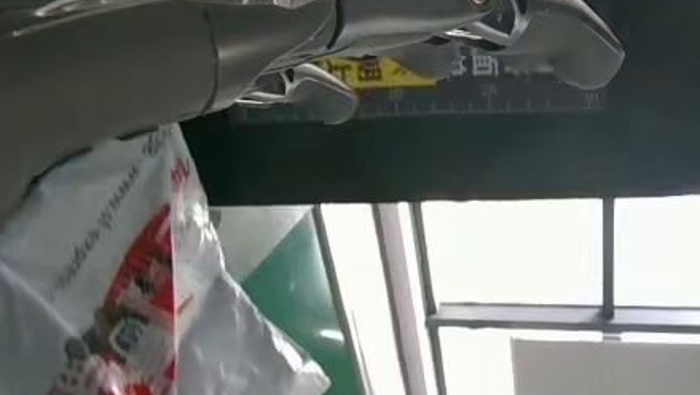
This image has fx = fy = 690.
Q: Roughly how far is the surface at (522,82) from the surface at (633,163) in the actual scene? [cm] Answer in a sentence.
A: As the crow flies, the surface at (522,82) to the surface at (633,163) is 6.9 cm.
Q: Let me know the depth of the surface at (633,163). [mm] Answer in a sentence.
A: The surface at (633,163) is at a depth of 328 mm.
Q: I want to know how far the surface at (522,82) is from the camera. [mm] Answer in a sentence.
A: From where the picture was taken, the surface at (522,82) is about 331 mm away.
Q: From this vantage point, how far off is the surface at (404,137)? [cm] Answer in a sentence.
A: Seen from the camera, the surface at (404,137) lies at a depth of 36.6 cm.
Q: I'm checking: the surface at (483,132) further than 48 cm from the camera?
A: no
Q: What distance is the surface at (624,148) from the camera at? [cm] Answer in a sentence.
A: The estimated depth of the surface at (624,148) from the camera is 32.6 cm.
